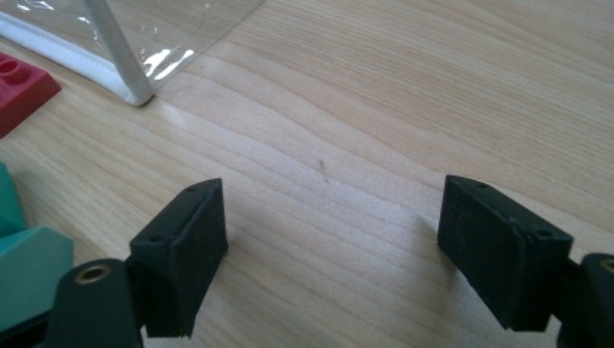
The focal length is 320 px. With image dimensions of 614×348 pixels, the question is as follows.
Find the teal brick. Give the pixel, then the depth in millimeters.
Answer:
(29, 280), 72 millimeters

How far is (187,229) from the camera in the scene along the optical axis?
0.064 meters

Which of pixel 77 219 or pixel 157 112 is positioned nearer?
pixel 77 219

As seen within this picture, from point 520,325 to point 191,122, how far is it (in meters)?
0.123

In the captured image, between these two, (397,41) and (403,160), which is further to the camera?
(397,41)

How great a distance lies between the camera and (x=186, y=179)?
11.5 centimetres

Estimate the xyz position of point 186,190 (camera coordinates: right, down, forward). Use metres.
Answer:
(-0.031, 0.004, 0.080)

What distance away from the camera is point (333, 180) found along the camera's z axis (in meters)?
0.115

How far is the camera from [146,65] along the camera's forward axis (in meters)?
0.144

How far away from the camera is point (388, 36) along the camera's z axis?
15.5 centimetres

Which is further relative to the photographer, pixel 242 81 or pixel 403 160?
pixel 242 81

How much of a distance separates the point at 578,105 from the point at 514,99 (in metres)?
0.026

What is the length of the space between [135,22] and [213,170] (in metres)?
0.103

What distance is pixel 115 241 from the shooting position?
103 mm

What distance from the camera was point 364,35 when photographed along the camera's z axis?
0.512 ft

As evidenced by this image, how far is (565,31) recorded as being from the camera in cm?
15.8

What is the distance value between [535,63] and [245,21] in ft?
0.465

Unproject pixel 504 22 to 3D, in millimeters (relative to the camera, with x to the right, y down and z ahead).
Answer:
(102, -78, 161)

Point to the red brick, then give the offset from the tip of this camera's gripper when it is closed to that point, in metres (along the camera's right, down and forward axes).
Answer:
[20, 81], offset (-0.123, -0.043, 0.013)
